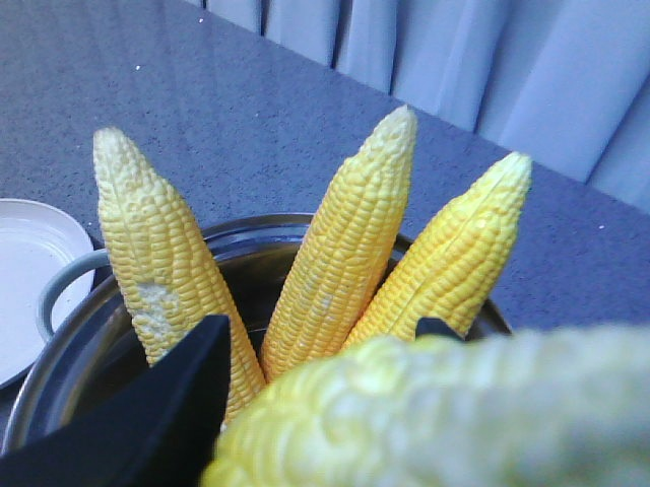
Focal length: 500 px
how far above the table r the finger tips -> Approx. 250 mm
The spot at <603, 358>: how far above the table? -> Approx. 311 mm
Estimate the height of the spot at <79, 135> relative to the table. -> Approx. 0 mm
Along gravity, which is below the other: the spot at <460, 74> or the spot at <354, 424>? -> The spot at <460, 74>
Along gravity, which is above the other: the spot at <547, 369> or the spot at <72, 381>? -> The spot at <547, 369>
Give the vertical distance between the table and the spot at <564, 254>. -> Approx. 0 mm
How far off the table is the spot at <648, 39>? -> Approx. 170 mm
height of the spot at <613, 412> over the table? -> Approx. 312 mm
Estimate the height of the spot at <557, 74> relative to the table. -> Approx. 111 mm
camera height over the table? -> Approx. 360 mm
